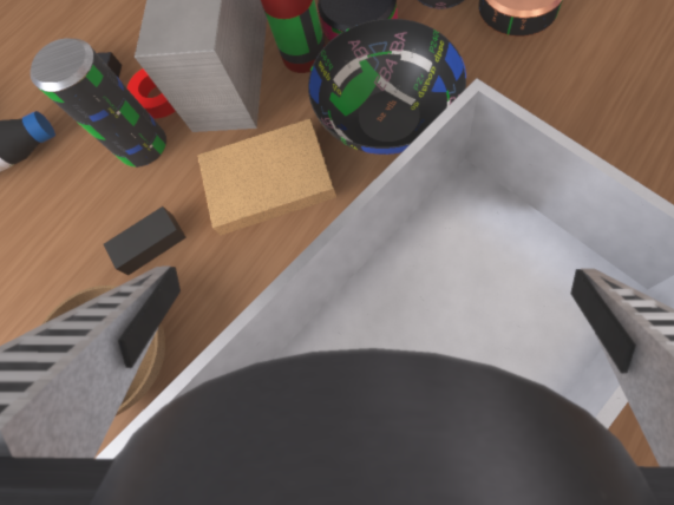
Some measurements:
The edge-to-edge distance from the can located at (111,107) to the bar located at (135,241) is 6.4 cm.
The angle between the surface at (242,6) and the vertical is 0°.
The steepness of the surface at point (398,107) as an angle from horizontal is 0°.
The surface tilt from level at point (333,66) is 61°.
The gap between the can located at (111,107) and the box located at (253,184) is 4.9 cm.
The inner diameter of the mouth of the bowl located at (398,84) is 14.2 cm.
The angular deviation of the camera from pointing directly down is 20°.
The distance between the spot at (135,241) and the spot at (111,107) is 12.0 cm.
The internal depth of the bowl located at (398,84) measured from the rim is 5.7 cm.
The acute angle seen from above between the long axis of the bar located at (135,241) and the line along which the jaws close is 36°.
